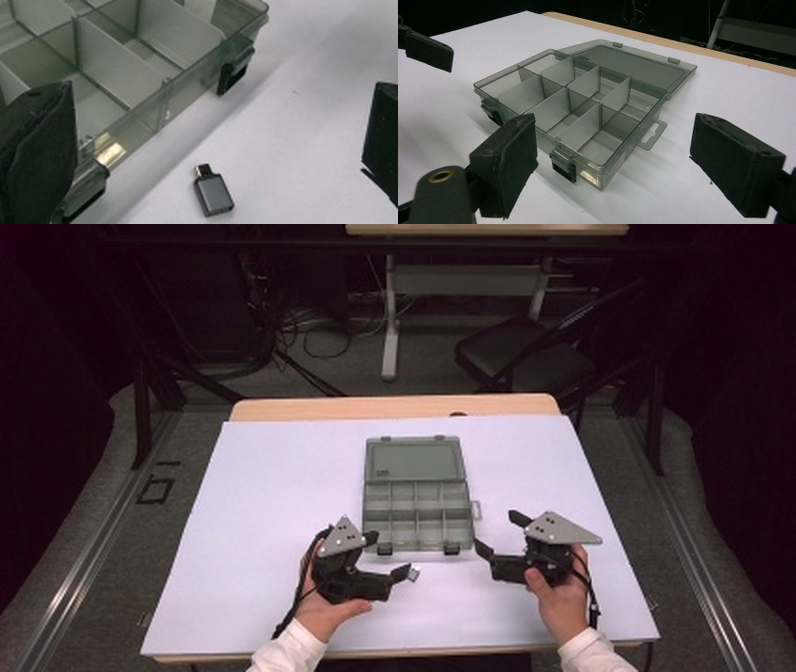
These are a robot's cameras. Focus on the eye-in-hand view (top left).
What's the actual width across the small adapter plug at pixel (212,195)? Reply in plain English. I'd estimate 15 mm.
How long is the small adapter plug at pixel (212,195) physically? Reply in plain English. Roughly 27 mm.
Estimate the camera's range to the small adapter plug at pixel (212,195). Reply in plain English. Maybe 181 mm.
